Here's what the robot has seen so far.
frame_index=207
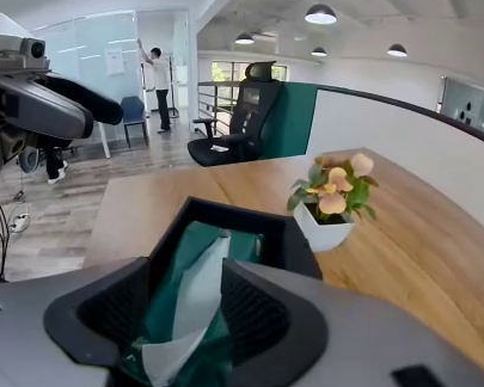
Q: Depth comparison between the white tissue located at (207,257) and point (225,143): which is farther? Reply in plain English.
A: Point (225,143), by depth.
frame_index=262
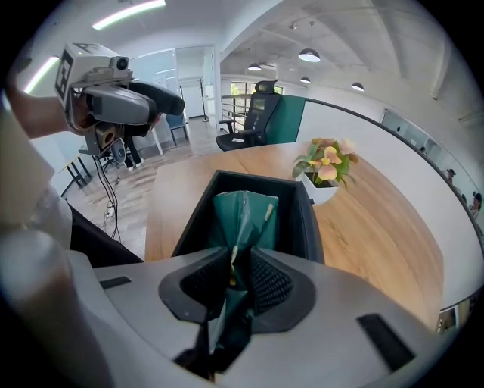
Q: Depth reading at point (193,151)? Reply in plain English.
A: It's about 215.0 centimetres away.
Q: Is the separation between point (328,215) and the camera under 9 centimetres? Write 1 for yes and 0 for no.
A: 0
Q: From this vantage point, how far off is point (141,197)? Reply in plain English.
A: Roughly 126.1 centimetres from the viewpoint.
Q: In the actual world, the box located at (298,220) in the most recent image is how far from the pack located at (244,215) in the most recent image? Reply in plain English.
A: Roughly 6.3 centimetres in a straight line.
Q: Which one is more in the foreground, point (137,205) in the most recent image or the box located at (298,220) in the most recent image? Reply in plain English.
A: The box located at (298,220) in the most recent image is closest.
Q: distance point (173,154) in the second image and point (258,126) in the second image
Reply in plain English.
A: My estimate is 184.9 centimetres.
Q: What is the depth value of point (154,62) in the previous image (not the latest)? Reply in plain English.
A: Roughly 256.3 centimetres.
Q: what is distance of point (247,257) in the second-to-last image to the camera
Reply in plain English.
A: Approximately 17.2 centimetres.
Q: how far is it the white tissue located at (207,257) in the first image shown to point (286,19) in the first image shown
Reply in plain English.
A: It comes to 654.0 centimetres.
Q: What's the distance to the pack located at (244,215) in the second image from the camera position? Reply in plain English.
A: Roughly 12.3 centimetres.
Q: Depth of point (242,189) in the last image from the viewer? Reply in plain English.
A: 16.8 centimetres, roughly.
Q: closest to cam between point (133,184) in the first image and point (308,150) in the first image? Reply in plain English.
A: Point (133,184) in the first image is closer to the camera.
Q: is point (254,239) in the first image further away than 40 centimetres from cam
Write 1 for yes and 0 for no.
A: 0
